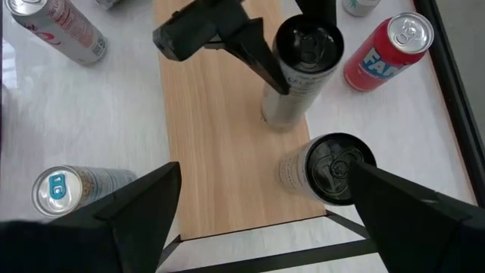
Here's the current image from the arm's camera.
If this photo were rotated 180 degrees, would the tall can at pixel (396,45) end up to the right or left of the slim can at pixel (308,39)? left
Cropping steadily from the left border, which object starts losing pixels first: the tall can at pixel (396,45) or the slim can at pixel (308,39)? the slim can
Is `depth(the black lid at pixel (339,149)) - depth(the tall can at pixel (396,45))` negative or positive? negative
